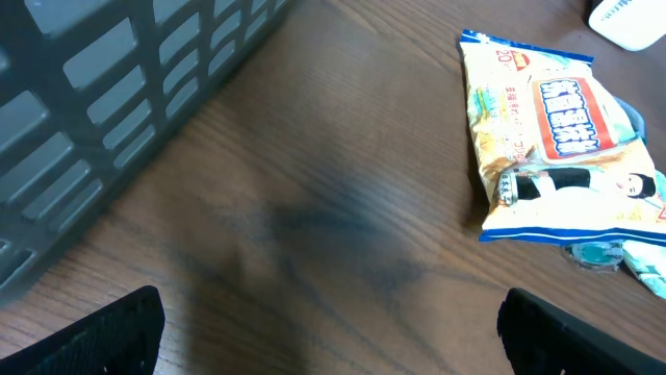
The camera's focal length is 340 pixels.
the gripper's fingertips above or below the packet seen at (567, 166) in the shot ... Below.
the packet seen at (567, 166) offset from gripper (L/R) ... Right 6.4 inches.
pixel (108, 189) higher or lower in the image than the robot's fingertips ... Higher.
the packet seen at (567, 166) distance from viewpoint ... 9.2 inches.
